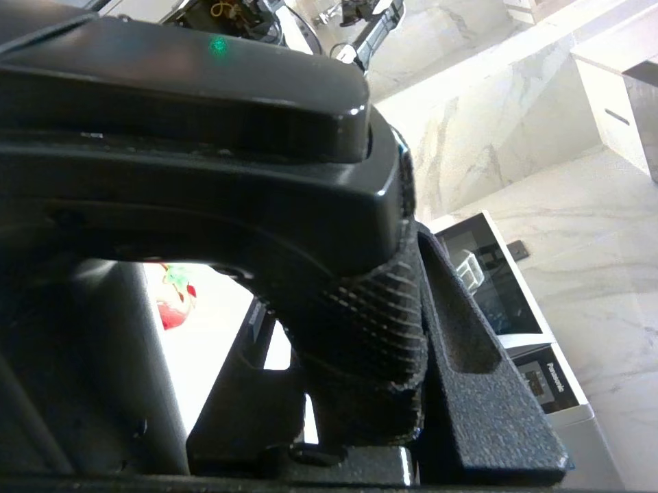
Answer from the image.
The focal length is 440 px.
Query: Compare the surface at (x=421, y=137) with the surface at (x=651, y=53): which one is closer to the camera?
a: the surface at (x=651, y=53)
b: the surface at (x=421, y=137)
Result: a
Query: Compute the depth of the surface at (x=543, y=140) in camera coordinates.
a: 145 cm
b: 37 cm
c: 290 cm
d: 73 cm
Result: a
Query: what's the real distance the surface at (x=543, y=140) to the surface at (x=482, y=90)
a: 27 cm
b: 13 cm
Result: a
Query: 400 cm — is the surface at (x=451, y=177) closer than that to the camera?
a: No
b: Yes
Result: b
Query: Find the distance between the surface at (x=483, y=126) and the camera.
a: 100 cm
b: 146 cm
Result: b
